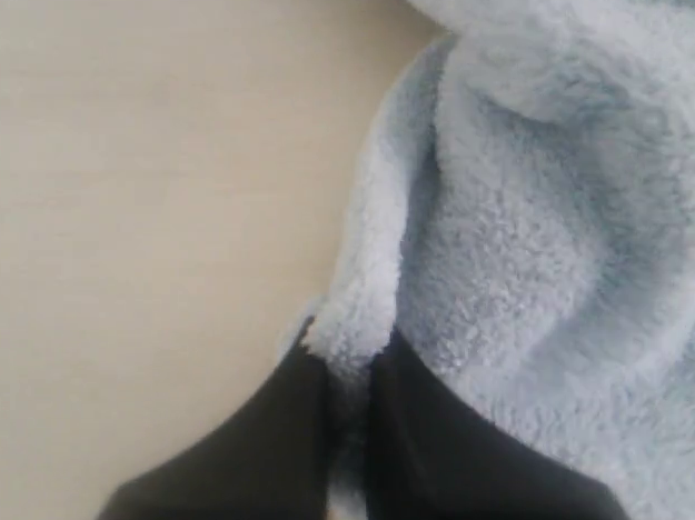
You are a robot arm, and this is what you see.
Estimate the distance from the camera to the spot at pixel x=567, y=143. 15.9 cm
What's the depth to the spot at pixel x=573, y=395? 14.7 cm
Measure the straight-line distance from the spot at pixel x=567, y=143 to the spot at pixel x=397, y=192. 5.3 cm
How far from the camera would you say the spot at pixel x=212, y=82 is? 18.0 cm
How far is the spot at pixel x=368, y=357 located from the spot at pixel x=573, y=395? 7.7 cm
What's the distance from my viewpoint to the spot at pixel x=125, y=118? 18.0 cm
Work out how far the spot at pixel x=397, y=192 is from the camera's viewpoint. 15.3 cm
the depth at the spot at pixel x=368, y=357? 9.8 cm
